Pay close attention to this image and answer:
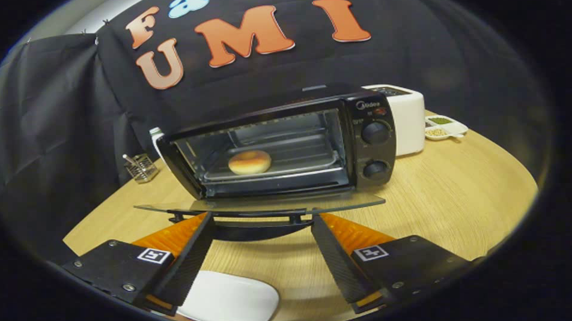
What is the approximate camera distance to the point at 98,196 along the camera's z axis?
2.306ft

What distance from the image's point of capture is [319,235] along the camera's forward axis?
0.133 m

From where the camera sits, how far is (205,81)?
750 millimetres

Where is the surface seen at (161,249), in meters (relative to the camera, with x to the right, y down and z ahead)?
(-0.064, 0.057, 0.079)

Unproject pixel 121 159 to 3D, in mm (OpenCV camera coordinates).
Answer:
(-971, 13, 868)

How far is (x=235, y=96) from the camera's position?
30.80 inches

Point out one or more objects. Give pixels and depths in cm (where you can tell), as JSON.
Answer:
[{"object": "black toaster oven", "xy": [375, 146], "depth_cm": 23.5}, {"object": "wire holder", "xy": [140, 167]}, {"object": "round bun", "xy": [250, 162], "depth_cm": 34.0}, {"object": "white appliance", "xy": [405, 119], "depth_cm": 30.4}, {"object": "wooden table", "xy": [450, 200]}, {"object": "white plate", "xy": [228, 299]}]

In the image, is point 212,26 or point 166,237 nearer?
point 166,237

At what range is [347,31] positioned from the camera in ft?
1.888

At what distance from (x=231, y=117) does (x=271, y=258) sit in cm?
22.2

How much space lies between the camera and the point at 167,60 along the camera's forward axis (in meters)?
0.688

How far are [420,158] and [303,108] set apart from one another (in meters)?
0.275

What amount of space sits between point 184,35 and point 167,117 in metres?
0.498

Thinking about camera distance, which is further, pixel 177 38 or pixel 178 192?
pixel 177 38

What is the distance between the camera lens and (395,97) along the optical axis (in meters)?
0.292

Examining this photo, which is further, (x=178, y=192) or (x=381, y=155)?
(x=178, y=192)

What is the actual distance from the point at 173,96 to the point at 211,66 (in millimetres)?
274

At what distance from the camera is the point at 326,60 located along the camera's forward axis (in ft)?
2.166
